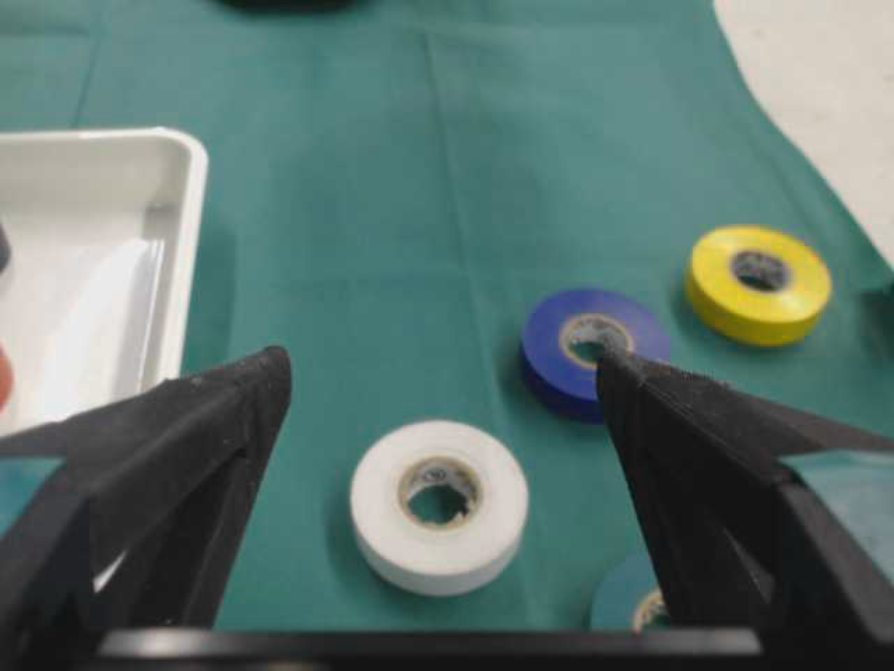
How far should the jaws open to grab the white tape roll @ 451,558?
About 7 centimeters

Give the depth of the blue tape roll @ 581,315 relative to the camera.
About 45 centimeters

